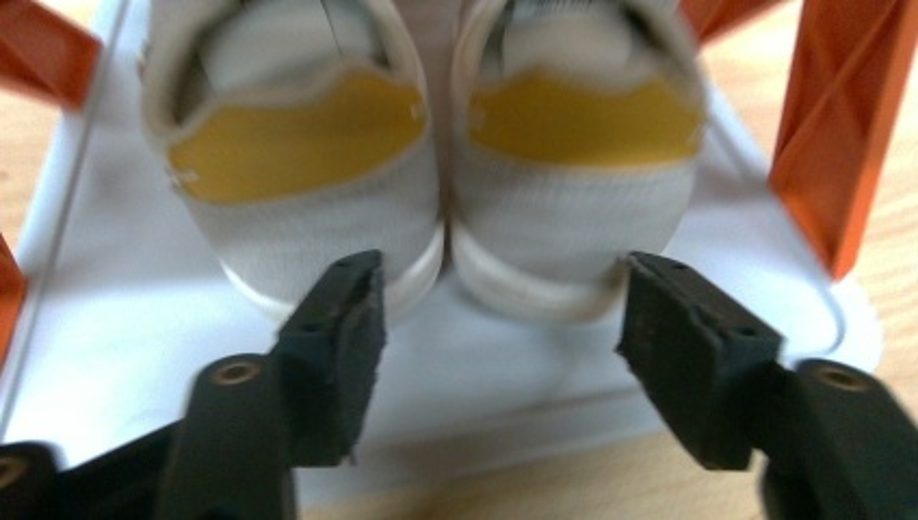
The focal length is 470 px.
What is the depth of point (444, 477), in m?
0.12
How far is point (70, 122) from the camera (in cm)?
16.0
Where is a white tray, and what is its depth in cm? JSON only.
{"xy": [505, 393], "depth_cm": 12.3}
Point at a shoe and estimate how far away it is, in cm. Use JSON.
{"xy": [579, 87], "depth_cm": 8.1}
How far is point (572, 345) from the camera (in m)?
0.13
